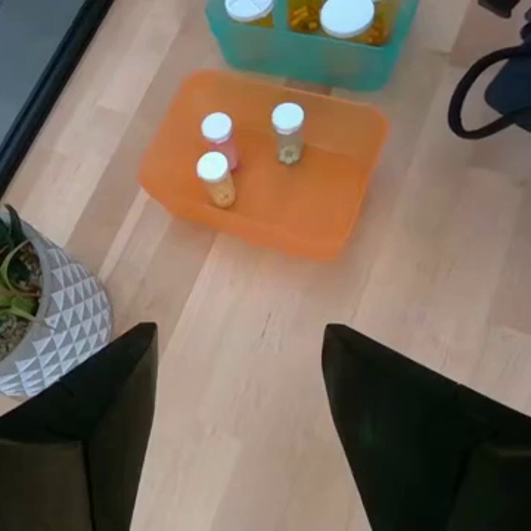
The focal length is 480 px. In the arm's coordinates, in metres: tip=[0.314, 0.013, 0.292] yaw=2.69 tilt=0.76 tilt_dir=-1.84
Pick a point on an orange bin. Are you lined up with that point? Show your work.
Orange bin: at (291, 214)
Spot straight below the gripper: (273, 436)
Error right in the image ≈ 0.028 m
Error up in the image ≈ 0.194 m
Image right, in the arm's axes = (cos(yaw), sin(yaw)) = (cos(2.69), sin(2.69)) = (-0.900, 0.436)
Image up, in the arm's axes = (-sin(yaw), cos(yaw)) = (-0.436, -0.900)
Move = error right * image right + error up * image up = 0.028 * (-0.900, 0.436) + 0.194 * (-0.436, -0.900) = (-0.110, -0.162) m
Goal = tip + move = (0.314, 0.013) + (-0.110, -0.162) = (0.204, -0.149) m
Length of the move = sqrt((-0.110)^2 + (-0.162)^2) = 0.196 m
Lined up (within 0.02 m)? 0.196 >= 0.02, so no
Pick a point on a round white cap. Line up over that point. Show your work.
Round white cap: at (216, 124)
Spot straight below the gripper: (273, 436)
Error right in the image ≈ -0.032 m
Error up in the image ≈ 0.254 m
Image right, in the arm's axes = (cos(yaw), sin(yaw)) = (cos(2.69), sin(2.69)) = (-0.900, 0.436)
Image up, in the arm's axes = (-sin(yaw), cos(yaw)) = (-0.436, -0.900)
Move = error right * image right + error up * image up = -0.032 * (-0.900, 0.436) + 0.254 * (-0.436, -0.900) = (-0.082, -0.243) m
Goal = tip + move = (0.314, 0.013) + (-0.082, -0.243) = (0.232, -0.230) m
Length of the move = sqrt((-0.082)^2 + (-0.243)^2) = 0.256 m
Lined up already (within 0.02 m)? 0.256 >= 0.02, so no
